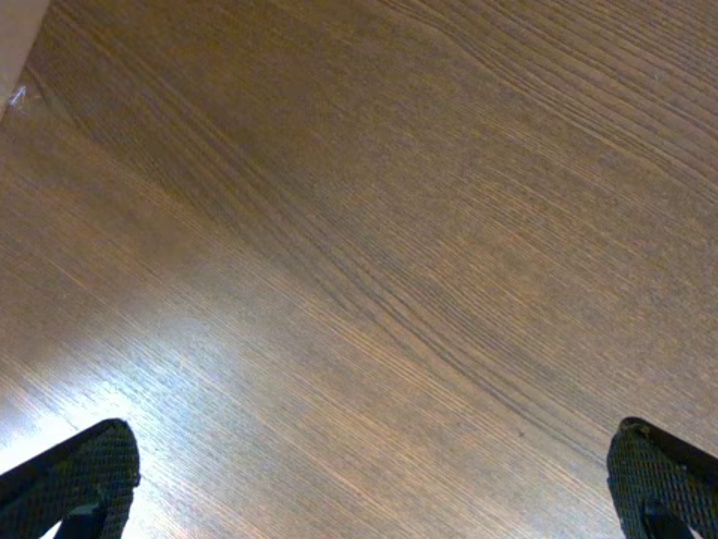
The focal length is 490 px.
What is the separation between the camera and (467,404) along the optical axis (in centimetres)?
30.5

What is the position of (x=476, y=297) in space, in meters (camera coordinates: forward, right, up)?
(0.298, 0.073, -0.017)

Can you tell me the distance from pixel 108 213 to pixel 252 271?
119 millimetres

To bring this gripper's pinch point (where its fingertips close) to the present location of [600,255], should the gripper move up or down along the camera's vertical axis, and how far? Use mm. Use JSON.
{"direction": "up", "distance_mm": 42}

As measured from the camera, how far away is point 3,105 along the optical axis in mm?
371

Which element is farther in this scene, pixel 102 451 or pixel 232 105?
pixel 232 105

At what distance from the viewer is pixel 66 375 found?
0.379 metres

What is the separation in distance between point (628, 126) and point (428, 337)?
170 mm

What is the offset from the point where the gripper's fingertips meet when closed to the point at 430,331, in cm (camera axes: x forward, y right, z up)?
(21.2, 4.2, -0.5)

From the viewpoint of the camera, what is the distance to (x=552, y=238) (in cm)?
28.4

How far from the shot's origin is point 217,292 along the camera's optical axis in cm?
34.1

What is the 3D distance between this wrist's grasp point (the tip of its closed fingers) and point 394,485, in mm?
252

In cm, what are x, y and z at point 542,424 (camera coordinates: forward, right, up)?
(29.4, 11.3, -9.6)

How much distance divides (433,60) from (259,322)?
0.203 metres

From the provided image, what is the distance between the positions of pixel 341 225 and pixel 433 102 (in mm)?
95

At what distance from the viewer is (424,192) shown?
301 mm

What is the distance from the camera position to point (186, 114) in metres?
0.336

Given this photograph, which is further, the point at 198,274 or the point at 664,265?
the point at 198,274

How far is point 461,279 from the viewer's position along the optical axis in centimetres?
29.9

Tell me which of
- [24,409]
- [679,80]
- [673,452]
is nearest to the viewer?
[673,452]

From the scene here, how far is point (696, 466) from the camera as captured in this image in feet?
0.229

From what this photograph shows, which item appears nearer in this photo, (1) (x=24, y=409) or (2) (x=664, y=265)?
(2) (x=664, y=265)

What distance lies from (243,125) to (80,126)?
12.9cm

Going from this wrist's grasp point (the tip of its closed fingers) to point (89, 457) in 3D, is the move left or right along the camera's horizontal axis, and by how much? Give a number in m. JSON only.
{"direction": "left", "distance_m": 0.048}

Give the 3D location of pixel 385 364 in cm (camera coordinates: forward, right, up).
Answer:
(31.6, 1.7, -6.2)

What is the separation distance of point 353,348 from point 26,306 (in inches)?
10.34

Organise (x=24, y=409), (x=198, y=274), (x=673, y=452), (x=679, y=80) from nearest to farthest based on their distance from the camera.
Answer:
(x=673, y=452) → (x=679, y=80) → (x=198, y=274) → (x=24, y=409)
